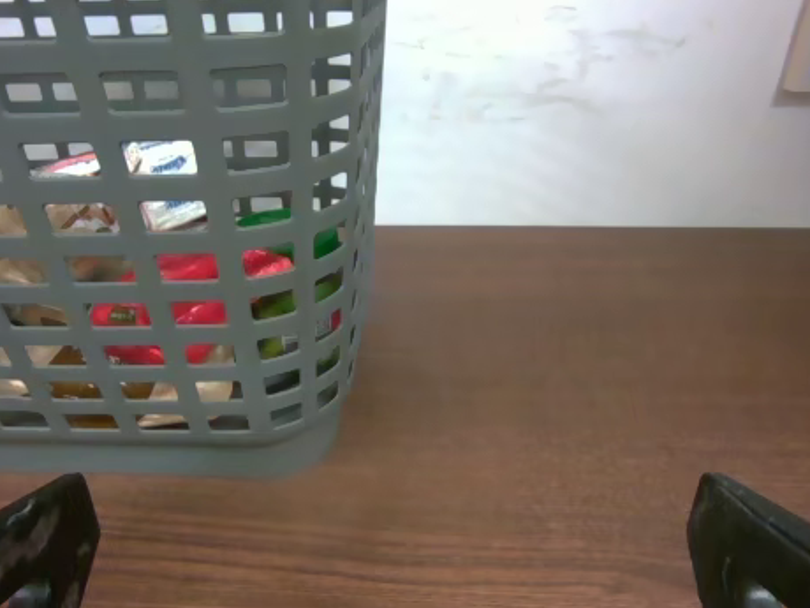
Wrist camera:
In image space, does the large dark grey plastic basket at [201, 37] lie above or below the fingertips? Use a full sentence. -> In the picture, the large dark grey plastic basket at [201, 37] is above the fingertips.
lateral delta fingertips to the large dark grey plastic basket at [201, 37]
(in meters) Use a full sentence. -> Laterally, the large dark grey plastic basket at [201, 37] lies away from the gripper tips by 0.062 meters left.
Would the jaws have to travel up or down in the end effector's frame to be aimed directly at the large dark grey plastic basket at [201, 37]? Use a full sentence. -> In gripper coordinates, the vertical direction toward the large dark grey plastic basket at [201, 37] is up.
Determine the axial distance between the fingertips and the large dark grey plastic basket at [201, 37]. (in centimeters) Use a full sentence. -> The large dark grey plastic basket at [201, 37] lies ahead of the gripper tips, along the gripper axis, by 12.3 centimeters.
